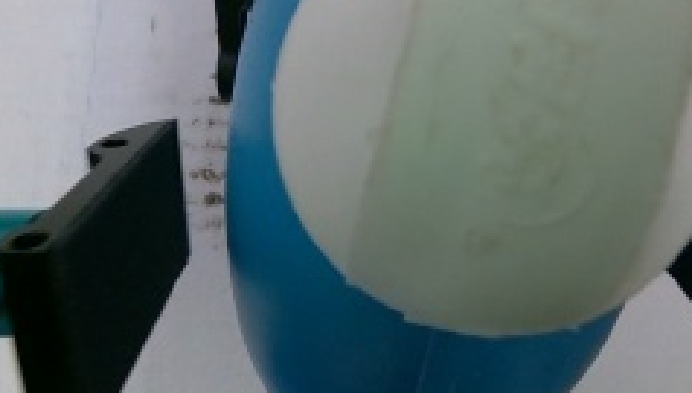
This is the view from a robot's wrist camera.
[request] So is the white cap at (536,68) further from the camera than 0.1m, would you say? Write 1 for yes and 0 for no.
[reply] 0
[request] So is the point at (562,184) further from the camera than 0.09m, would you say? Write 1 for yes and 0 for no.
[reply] 0
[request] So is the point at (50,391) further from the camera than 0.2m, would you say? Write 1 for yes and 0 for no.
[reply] 0
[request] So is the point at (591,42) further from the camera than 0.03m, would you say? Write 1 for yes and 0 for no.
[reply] 1
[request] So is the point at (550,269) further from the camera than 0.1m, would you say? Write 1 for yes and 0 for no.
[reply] 0
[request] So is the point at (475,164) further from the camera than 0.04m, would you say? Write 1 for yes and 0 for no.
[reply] 1
